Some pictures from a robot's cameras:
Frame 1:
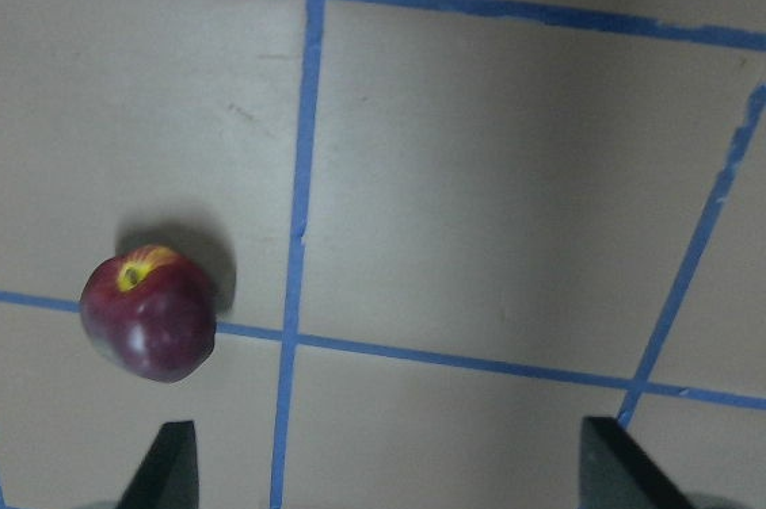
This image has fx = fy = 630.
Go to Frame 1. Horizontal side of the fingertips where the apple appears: left
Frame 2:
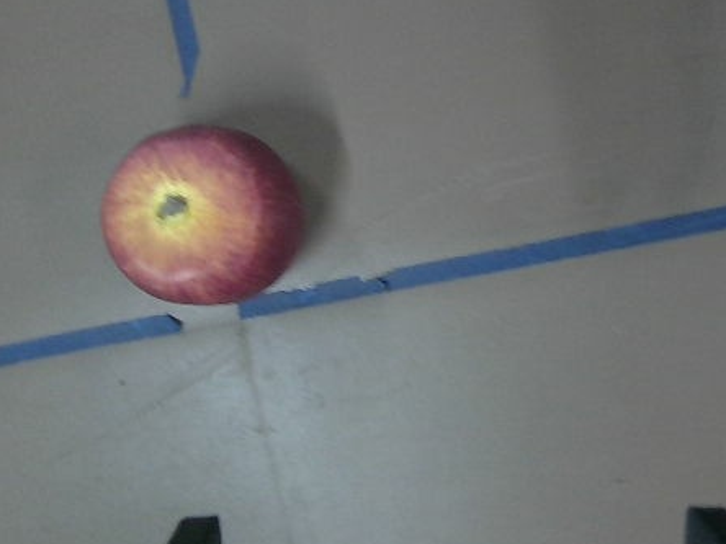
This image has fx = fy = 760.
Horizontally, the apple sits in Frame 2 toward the left.
